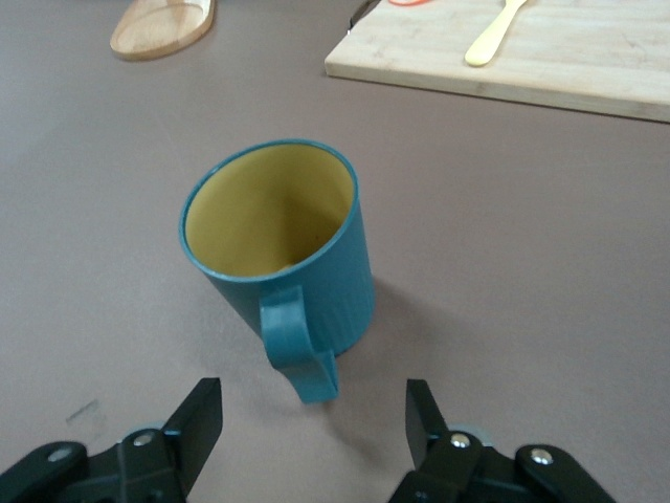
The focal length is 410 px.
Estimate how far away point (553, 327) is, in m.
0.220
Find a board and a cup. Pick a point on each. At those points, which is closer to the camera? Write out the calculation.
Board: at (523, 52), depth ~ 34.6 cm
Cup: at (277, 257), depth ~ 24.8 cm
Depths: 24.8 < 34.6
Answer: cup
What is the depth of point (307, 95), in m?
0.394
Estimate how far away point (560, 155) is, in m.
0.293
